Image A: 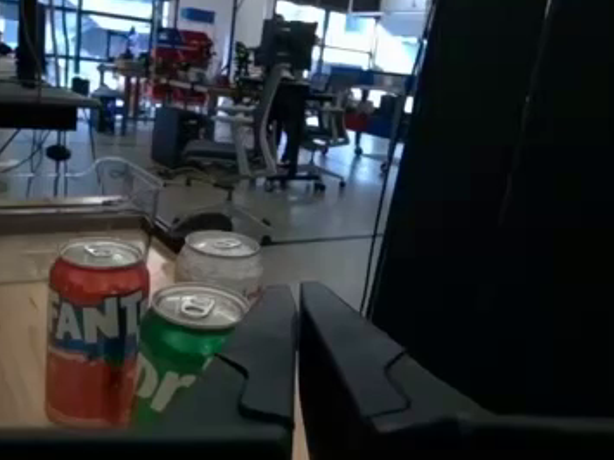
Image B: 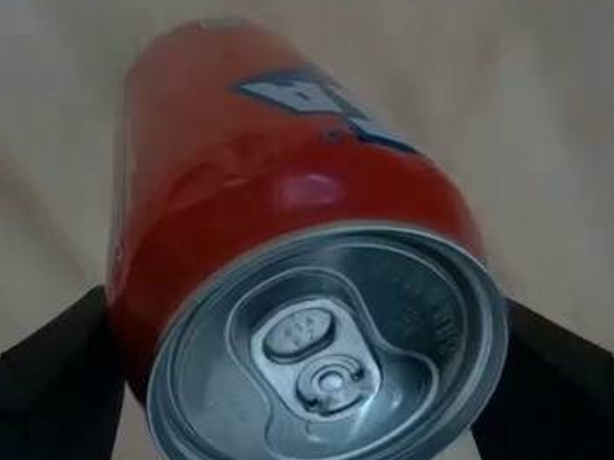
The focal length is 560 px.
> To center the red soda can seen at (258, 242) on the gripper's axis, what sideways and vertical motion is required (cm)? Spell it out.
Left by one centimetre and up by three centimetres.
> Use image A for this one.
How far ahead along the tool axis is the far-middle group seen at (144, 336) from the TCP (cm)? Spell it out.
Sixteen centimetres.
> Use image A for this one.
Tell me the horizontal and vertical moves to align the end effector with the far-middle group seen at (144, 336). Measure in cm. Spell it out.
Left by five centimetres and down by eleven centimetres.
